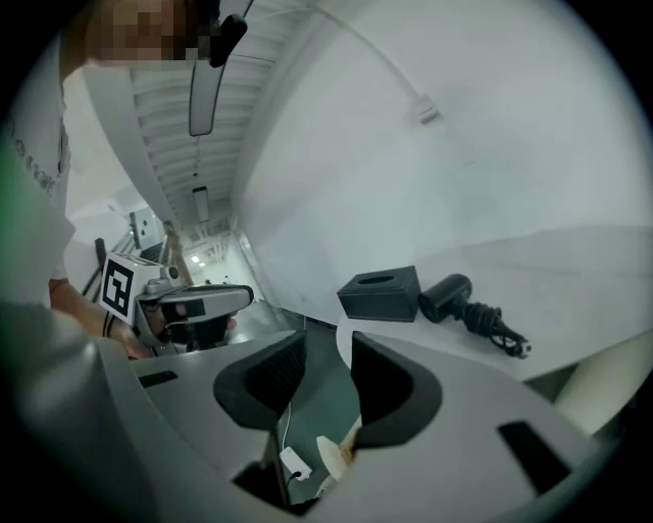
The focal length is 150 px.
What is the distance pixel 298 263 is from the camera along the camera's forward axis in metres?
1.617

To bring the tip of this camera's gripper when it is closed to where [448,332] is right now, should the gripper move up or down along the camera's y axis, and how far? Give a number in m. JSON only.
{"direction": "down", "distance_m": 0.094}

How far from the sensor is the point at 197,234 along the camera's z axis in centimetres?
314.0

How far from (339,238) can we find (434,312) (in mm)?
823

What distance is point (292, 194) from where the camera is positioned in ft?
4.013

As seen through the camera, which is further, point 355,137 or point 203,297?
point 355,137

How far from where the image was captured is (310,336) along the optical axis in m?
1.683

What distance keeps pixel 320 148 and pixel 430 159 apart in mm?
633

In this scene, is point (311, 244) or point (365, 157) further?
point (311, 244)

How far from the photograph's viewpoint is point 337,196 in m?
0.908

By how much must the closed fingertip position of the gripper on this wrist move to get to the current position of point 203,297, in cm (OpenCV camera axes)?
(-12.7, -1.0, 3.2)

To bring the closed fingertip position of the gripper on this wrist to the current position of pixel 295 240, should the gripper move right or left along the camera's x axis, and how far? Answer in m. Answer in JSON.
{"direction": "left", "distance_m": 0.302}

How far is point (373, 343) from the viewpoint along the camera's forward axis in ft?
0.279

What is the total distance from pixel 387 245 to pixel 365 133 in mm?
588

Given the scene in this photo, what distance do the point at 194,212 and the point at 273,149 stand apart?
2.476m

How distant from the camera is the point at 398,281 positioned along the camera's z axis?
0.345 m

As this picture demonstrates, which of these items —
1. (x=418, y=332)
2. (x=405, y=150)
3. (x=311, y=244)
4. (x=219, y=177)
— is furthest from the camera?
(x=219, y=177)

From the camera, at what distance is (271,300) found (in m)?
3.304

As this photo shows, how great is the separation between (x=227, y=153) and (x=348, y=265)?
2138 mm

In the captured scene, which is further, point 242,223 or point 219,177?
point 242,223

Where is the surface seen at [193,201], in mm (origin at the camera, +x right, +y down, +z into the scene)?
(-2339, -984, 2097)

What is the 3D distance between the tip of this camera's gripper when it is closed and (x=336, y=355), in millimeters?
1371

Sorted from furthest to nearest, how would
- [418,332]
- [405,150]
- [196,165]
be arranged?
[196,165], [405,150], [418,332]

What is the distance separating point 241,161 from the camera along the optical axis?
175.5cm

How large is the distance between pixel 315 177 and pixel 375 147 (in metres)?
0.462

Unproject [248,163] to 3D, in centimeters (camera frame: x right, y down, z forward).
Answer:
(-97.5, -116.8, 161.3)

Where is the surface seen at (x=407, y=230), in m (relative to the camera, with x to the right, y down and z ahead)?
(0.389, -0.133, 0.686)
